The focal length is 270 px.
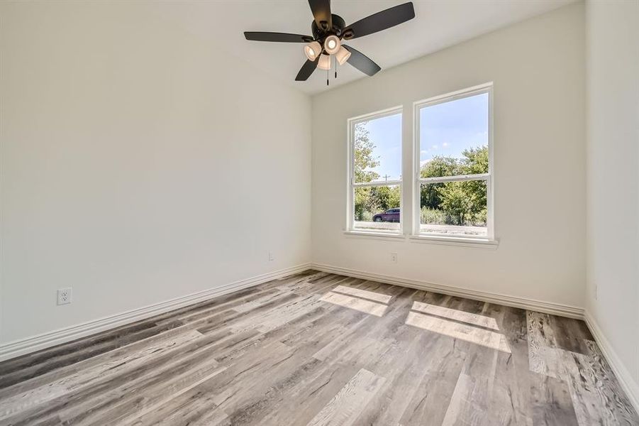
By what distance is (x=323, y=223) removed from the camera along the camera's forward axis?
4.40m

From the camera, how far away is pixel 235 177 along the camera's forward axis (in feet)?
11.1

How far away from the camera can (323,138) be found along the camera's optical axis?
14.4 feet

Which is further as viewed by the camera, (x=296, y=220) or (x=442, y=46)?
(x=296, y=220)

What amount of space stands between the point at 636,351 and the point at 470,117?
2.53m

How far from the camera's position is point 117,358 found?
1877 millimetres

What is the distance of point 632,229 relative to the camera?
147cm

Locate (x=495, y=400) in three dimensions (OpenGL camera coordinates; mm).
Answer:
(958, -1018, -1459)

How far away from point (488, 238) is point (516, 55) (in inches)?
76.4

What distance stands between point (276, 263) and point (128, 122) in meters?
2.41

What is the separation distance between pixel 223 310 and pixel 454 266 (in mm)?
2630

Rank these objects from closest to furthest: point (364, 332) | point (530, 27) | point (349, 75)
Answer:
1. point (364, 332)
2. point (530, 27)
3. point (349, 75)

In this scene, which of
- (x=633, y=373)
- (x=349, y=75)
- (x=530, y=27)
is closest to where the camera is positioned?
(x=633, y=373)

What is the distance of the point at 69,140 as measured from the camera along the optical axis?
213 cm

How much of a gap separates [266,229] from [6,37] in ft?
9.14

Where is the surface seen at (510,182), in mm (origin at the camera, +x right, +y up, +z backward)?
(2002, 316, -2812)

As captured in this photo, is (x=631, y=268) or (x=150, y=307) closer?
(x=631, y=268)

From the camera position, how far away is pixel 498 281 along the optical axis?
289cm

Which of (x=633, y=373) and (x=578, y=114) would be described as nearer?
(x=633, y=373)

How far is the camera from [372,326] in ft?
7.83

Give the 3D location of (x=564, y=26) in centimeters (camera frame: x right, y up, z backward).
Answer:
(233, 177, -255)

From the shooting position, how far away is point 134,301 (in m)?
2.49

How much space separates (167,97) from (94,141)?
0.82m
